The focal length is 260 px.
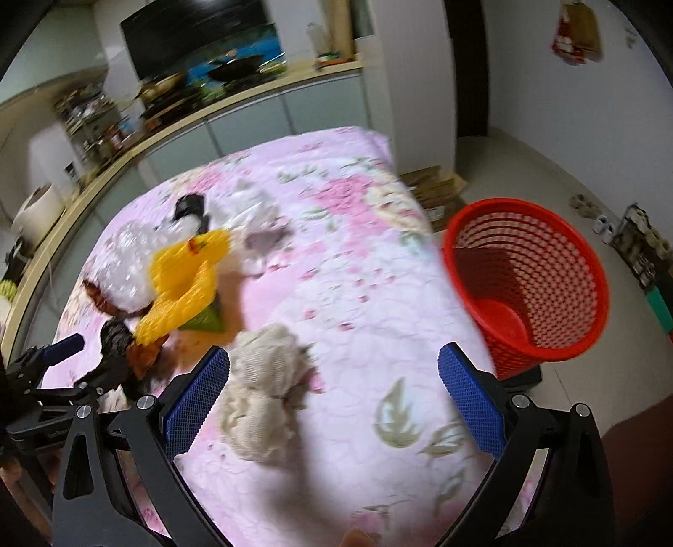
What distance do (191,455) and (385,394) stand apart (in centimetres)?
15.1

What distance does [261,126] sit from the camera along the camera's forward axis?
40.08 inches

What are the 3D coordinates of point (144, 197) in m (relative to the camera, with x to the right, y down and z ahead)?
(-0.441, -0.183, 0.463)

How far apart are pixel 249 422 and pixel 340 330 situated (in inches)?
3.51

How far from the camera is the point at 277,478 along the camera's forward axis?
0.12 metres

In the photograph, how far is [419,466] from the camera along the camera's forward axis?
0.12 meters

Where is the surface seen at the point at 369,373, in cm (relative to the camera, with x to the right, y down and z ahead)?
(2.3, 6.3, 15.9)

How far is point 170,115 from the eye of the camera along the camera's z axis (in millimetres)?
972

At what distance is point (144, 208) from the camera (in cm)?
43.0

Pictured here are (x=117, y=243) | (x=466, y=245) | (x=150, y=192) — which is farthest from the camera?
(x=150, y=192)

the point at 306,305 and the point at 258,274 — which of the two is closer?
the point at 306,305

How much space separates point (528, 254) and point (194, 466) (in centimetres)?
43.7

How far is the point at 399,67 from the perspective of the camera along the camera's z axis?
0.71 metres

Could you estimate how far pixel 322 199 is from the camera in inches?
11.54

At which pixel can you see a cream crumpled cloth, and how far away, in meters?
(260, 387), 0.133 meters

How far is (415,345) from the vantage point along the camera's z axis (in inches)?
6.45

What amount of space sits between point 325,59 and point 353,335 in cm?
161.9

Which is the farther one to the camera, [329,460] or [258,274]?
[258,274]

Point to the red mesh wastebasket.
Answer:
(525, 285)
